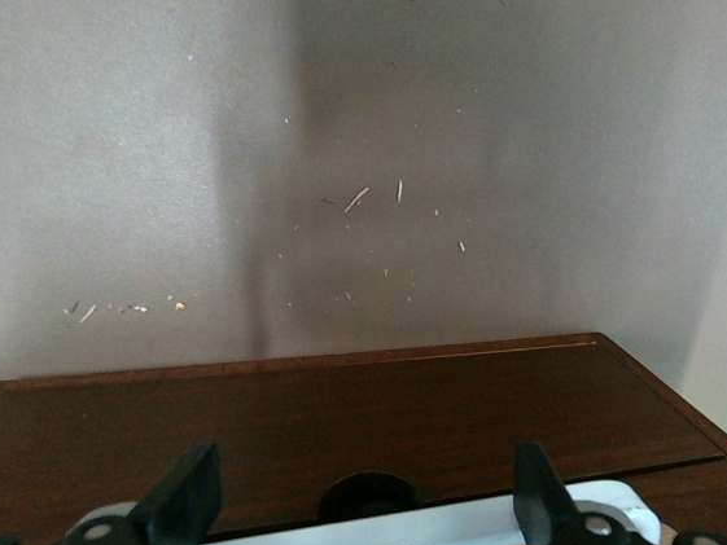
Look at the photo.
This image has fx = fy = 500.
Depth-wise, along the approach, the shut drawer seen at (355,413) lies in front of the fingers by 8.0 cm.
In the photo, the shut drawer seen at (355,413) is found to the left of the gripper.
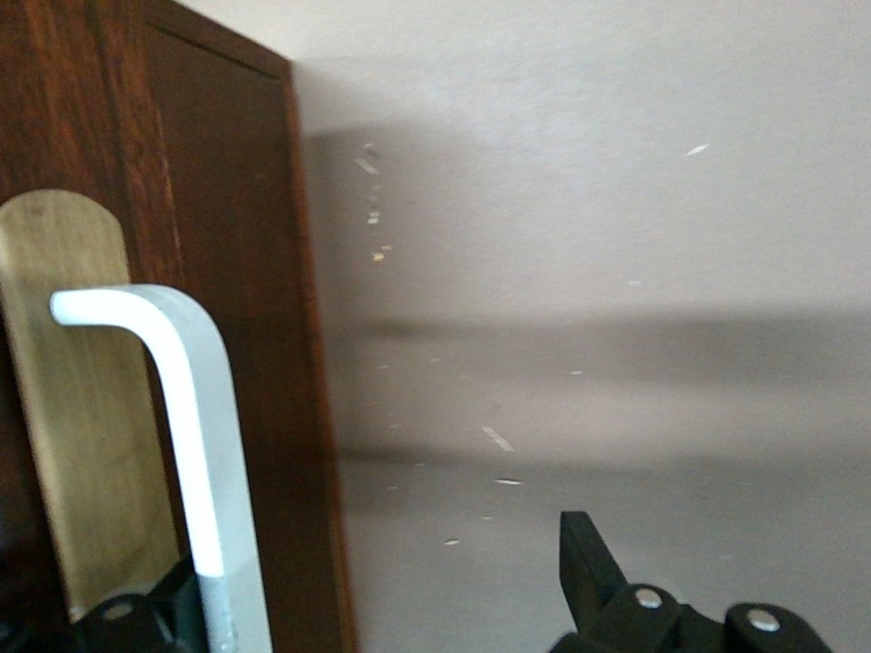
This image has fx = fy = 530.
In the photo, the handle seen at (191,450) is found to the left of the gripper.
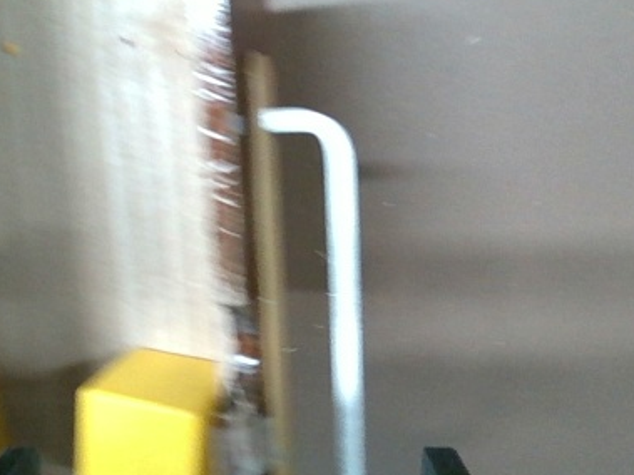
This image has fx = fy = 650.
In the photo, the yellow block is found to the left of the gripper.
